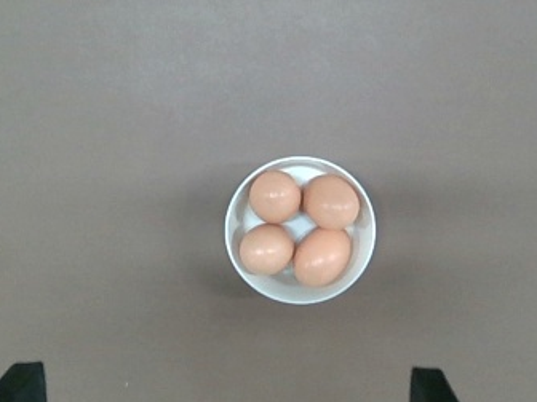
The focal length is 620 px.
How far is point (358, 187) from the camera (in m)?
0.49
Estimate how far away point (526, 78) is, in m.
0.52
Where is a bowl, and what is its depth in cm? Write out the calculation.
Position in the image: (278, 287)
Opposite edges: (224, 230), (374, 230)
Size in pixels = 374 - 224 = 150 px
True size ≈ 12.1 cm
Distance = focal length · true size / size in pixels = 620 · 12.1 / 150 = 50.0 cm
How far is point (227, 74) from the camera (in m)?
0.53
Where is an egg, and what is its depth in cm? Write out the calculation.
Position in the image: (325, 249)
Opposite edges: (322, 228), (322, 286)
Size in pixels = 286 - 228 = 58 px
True size ≈ 4.6 cm
Distance = focal length · true size / size in pixels = 620 · 4.6 / 58 = 49.2 cm
